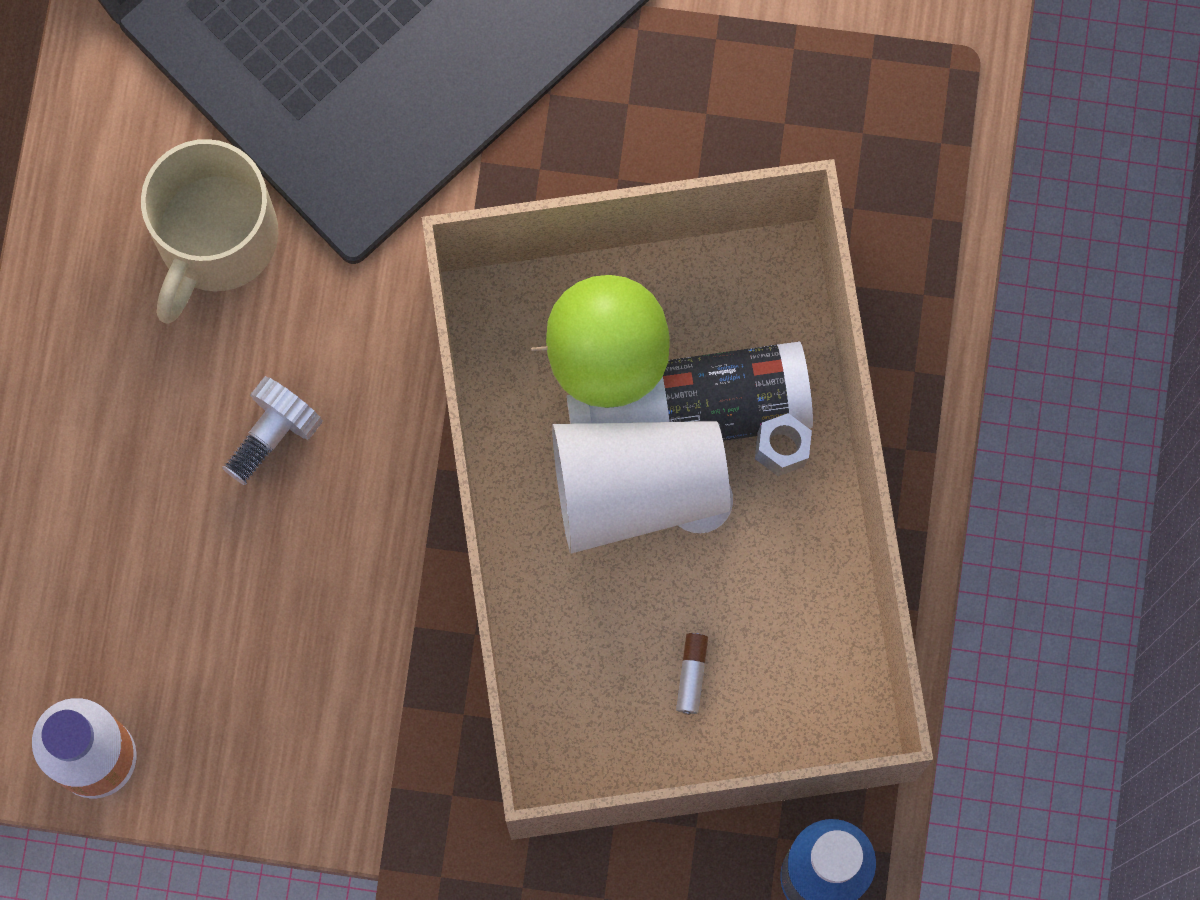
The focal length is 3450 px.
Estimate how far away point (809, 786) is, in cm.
213.3
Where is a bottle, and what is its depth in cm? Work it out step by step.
Location: (719, 392)
Edges: (569, 418), (809, 384)
Size in the image = sqrt((809 - 569)^2 + (418 - 384)^2) = 242 px
Physical size ≈ 15.4 cm
Depth = focal length * physical size / size in the image = 3450 * 15.4 / 242 = 219.5 cm
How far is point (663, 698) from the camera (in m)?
2.207
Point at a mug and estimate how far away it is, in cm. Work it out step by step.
Location: (207, 220)
Edges: (198, 140), (220, 290)
Size in the image = sqrt((220 - 198)^2 + (290 - 140)^2) = 152 px
Physical size ≈ 10.0 cm
Depth = focal length * physical size / size in the image = 3450 * 10.0 / 152 = 227.0 cm
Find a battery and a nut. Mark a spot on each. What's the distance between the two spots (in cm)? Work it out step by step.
Battery: at (692, 673), depth ≈ 219.6 cm
Nut: at (789, 430), depth ≈ 218.9 cm
Gap across the image ≈ 16.6 cm
Depth gap = 219.6 - 218.9 = 0.7 cm
Total distance = sqrt(gap across the image^2 + depth gap^2) = sqrt(16.6^2 + 0.7^2) = 16.6 cm
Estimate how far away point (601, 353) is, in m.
2.127
